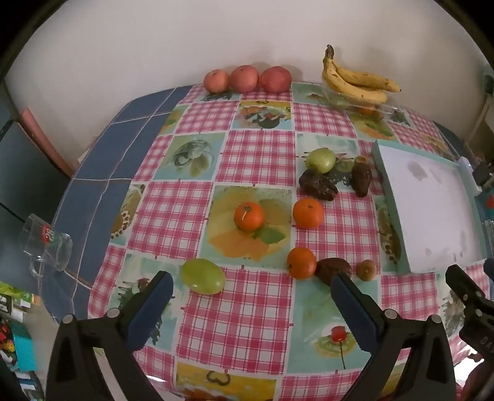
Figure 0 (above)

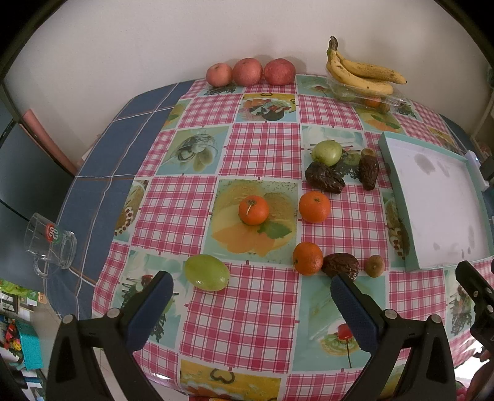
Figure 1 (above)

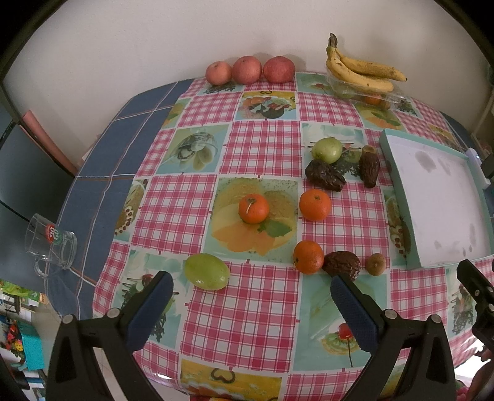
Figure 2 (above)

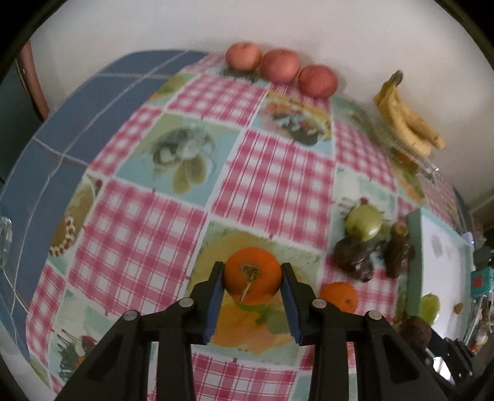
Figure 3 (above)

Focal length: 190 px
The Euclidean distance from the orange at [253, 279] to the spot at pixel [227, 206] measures 10 centimetres.
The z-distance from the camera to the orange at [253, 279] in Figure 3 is 9 centimetres.
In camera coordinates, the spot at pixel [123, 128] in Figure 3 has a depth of 20 centimetres.
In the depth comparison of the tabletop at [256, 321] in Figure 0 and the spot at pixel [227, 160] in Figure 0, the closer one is the tabletop at [256, 321] in Figure 0.
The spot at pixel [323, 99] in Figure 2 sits 33 centimetres from the camera.
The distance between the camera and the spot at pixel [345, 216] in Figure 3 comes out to 20 centimetres.
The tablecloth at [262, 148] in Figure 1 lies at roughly 29 centimetres from the camera.
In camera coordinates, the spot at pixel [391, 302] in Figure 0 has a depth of 18 centimetres.
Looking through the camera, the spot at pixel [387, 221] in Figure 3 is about 21 centimetres away.
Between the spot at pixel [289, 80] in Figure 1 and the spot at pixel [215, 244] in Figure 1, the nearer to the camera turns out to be the spot at pixel [215, 244] in Figure 1.
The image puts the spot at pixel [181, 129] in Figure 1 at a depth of 34 centimetres.
